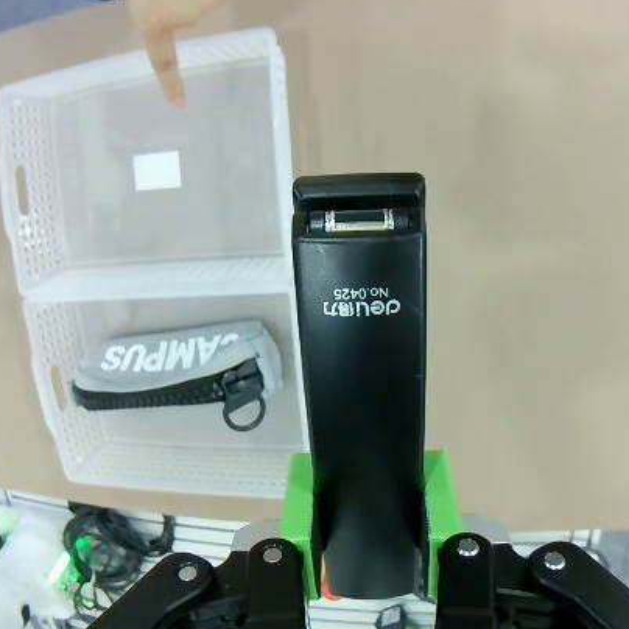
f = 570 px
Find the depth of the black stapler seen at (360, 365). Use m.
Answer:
0.111
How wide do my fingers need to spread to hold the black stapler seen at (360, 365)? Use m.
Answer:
0.024
